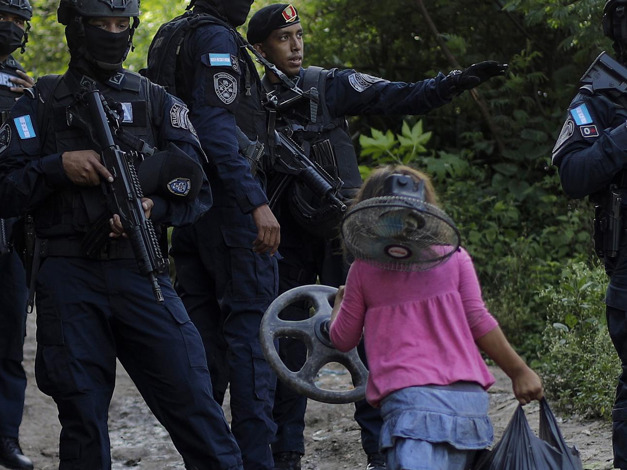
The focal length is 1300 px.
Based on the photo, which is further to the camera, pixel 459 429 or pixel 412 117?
pixel 412 117

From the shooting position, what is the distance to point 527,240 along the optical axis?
30.9ft

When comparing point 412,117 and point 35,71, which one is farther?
point 35,71

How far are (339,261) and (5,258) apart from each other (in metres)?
1.88

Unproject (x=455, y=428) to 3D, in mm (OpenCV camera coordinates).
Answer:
(408, 555, 3734)

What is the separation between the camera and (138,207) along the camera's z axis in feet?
15.2

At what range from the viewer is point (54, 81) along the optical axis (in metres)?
4.92

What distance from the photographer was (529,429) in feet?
12.4

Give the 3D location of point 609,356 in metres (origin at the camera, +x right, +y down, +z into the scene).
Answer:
(1.67, 0.69, 7.36)

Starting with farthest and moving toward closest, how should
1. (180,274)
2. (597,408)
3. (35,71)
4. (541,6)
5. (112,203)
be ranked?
(35,71) → (541,6) → (597,408) → (180,274) → (112,203)

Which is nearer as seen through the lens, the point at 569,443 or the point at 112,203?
the point at 112,203

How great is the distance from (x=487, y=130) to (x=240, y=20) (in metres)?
5.09

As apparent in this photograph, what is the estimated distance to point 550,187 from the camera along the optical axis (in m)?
10.0

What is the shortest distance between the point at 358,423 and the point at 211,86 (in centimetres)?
206

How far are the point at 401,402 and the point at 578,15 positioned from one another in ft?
18.6

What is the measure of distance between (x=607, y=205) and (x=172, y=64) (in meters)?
1.97

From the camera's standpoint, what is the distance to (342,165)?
603 centimetres

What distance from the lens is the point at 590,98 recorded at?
16.4ft

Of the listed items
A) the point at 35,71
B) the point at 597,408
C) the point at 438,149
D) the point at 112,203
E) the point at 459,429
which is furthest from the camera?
the point at 35,71

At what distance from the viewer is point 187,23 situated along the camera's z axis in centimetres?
565

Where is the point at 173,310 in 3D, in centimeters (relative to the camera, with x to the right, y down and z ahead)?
(-52, 28, 478)

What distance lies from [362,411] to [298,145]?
4.21 ft

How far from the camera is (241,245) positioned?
5.56 m
